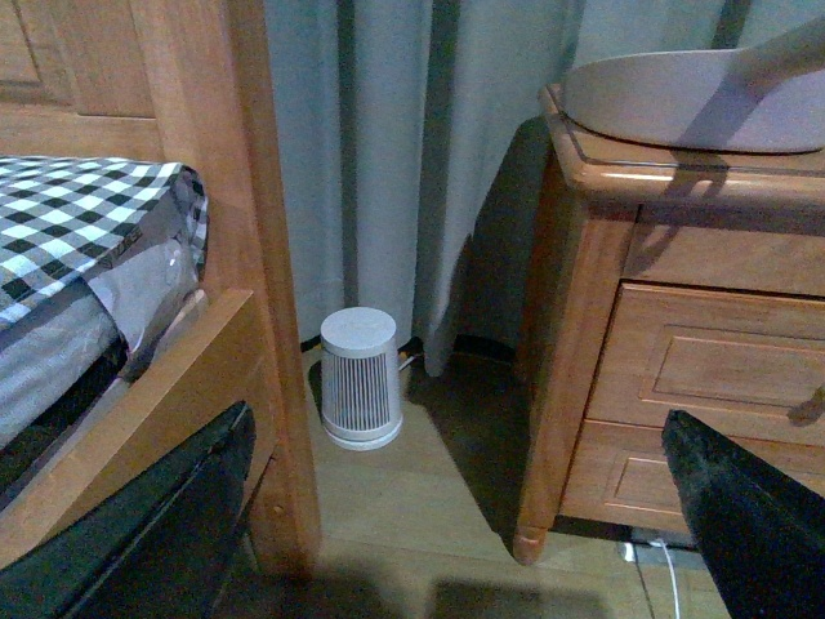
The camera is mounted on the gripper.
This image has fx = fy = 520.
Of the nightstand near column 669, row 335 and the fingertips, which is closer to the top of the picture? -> The nightstand near column 669, row 335.
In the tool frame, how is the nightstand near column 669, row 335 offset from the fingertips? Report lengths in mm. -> right 204; down 156; forward 280
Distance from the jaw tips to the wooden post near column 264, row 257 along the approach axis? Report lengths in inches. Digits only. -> 11.4
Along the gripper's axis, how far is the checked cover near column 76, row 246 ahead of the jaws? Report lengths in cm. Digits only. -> 16.2
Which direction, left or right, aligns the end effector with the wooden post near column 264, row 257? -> left
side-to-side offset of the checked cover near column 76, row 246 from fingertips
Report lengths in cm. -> left 17.7
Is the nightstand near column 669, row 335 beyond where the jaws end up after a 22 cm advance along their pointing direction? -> Yes.
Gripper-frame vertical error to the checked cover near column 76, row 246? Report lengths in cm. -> down 2.8
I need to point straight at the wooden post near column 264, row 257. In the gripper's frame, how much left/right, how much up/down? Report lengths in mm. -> left 122; down 90
